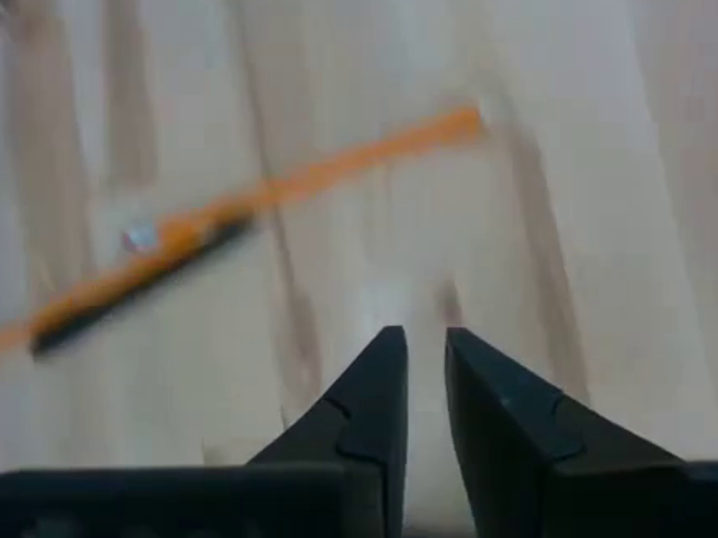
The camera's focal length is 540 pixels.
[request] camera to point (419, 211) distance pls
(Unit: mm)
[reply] 238 mm
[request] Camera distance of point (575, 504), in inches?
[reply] 2.1 in
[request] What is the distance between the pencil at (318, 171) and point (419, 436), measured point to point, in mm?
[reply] 128 mm
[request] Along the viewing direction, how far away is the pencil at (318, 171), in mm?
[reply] 251 mm
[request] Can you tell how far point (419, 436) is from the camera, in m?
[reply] 0.234 m
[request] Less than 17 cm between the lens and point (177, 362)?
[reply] No
